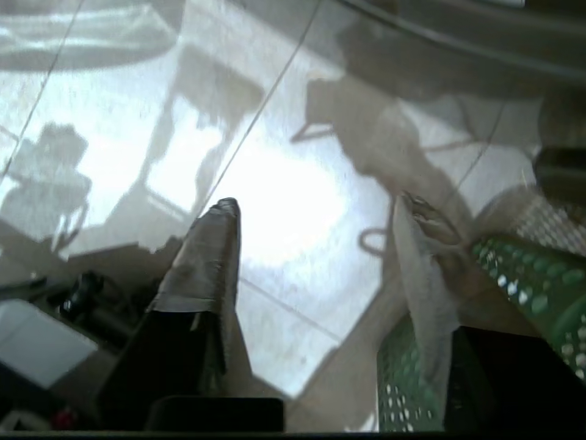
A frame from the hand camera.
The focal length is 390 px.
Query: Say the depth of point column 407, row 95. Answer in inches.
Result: 24.6 inches
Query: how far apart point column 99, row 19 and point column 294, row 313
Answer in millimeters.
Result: 591 millimeters
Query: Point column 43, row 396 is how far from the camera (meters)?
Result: 0.465 meters
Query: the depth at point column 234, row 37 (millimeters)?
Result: 621 millimeters
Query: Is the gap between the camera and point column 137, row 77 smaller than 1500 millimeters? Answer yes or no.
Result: yes
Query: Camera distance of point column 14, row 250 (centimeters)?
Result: 71.0 centimeters
